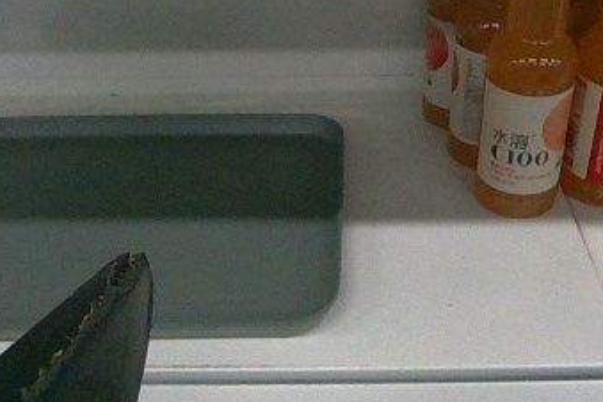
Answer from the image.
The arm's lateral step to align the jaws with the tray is one hundred millimetres to the left.
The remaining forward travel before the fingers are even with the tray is two hundred seventy-seven millimetres.
